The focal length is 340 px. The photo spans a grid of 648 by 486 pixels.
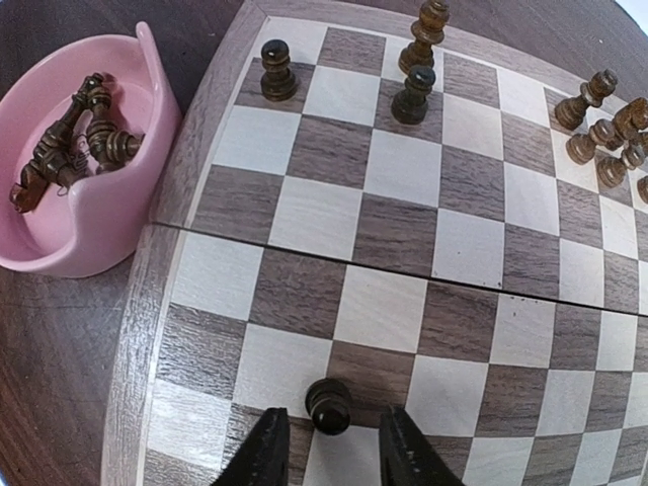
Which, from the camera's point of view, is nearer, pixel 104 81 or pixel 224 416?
pixel 224 416

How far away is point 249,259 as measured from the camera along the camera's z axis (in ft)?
0.401

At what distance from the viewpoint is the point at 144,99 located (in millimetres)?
154

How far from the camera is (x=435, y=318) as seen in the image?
0.120m

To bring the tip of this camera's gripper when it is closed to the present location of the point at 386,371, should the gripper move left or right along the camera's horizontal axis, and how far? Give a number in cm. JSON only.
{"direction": "right", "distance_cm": 1.9}

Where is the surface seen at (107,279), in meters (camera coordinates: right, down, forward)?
(-0.106, 0.019, 0.141)

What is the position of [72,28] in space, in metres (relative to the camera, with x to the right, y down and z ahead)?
(-0.205, -0.169, 0.185)

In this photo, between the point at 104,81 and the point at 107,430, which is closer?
the point at 107,430

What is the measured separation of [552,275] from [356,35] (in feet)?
0.481

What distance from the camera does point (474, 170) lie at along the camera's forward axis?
0.136 metres

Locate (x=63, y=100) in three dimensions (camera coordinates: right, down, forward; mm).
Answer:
(-161, -84, 152)

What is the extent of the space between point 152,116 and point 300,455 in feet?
0.459

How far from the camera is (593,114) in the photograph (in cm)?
15.2

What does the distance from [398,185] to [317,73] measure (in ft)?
0.213

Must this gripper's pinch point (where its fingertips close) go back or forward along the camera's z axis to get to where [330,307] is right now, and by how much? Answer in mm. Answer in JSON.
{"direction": "forward", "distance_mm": 27}

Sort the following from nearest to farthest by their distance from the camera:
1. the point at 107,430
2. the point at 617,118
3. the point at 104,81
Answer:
the point at 107,430
the point at 617,118
the point at 104,81

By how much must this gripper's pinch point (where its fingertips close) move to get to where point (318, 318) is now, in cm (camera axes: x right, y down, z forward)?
(-0.5, -2.7, 2.6)

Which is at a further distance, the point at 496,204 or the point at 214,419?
the point at 496,204

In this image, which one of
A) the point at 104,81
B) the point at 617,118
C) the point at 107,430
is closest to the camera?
the point at 107,430

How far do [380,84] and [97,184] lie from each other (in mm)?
123

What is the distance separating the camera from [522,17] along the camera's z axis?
0.203 m

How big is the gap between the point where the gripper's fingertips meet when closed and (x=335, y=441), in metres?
0.023

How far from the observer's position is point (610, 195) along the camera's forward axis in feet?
0.454

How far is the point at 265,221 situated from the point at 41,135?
0.522 ft

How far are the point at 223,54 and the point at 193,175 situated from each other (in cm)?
6.8

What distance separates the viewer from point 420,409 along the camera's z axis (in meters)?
0.112

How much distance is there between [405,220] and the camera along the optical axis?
129 millimetres
